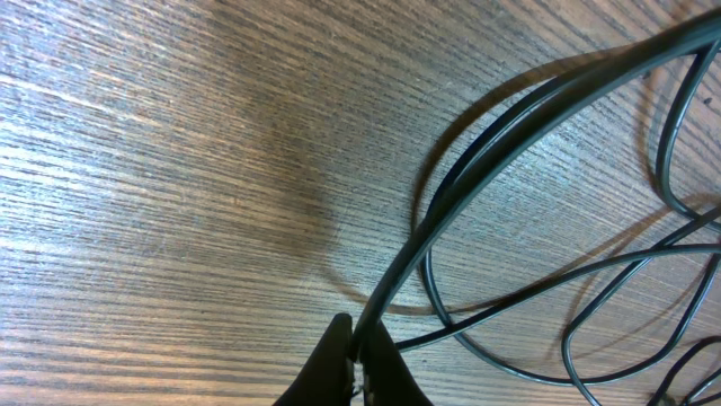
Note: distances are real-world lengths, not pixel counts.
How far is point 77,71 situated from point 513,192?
0.111 m

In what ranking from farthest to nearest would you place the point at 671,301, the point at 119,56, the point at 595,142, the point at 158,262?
the point at 671,301, the point at 595,142, the point at 158,262, the point at 119,56

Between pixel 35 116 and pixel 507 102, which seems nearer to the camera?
pixel 35 116

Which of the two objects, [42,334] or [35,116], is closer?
[35,116]

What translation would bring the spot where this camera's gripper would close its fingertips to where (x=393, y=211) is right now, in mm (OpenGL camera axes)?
(10, 32, -8)

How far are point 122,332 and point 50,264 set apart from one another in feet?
0.089

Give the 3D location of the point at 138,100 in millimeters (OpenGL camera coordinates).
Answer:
(-44, 20, -71)

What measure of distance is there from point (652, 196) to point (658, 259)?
0.146 feet

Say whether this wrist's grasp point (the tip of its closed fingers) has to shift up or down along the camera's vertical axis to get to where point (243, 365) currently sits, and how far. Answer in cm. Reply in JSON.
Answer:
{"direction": "down", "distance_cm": 1.9}

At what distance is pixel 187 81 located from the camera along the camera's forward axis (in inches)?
2.82

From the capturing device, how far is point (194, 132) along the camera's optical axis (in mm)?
77

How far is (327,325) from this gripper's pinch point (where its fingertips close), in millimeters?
28

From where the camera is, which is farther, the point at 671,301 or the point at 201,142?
the point at 671,301

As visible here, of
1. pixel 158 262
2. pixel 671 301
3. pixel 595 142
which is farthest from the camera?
pixel 671 301

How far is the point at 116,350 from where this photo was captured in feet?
0.333

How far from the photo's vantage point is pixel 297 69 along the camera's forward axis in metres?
0.076

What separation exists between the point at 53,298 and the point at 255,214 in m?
0.052

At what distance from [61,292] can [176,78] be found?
0.061 metres

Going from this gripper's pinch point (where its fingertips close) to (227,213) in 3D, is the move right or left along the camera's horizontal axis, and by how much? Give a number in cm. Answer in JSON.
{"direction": "left", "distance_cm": 3.2}

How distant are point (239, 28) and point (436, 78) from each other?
44 millimetres

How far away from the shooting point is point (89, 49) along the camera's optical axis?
0.064 metres

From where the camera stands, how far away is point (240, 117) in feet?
0.256

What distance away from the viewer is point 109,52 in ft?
0.215

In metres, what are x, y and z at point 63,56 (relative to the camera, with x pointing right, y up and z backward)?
(-0.053, 0.026, -0.064)

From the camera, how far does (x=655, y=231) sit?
14.8 cm

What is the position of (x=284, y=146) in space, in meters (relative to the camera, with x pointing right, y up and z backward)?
(-0.018, 0.013, -0.084)

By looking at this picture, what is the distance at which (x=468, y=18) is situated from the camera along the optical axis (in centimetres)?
8.1
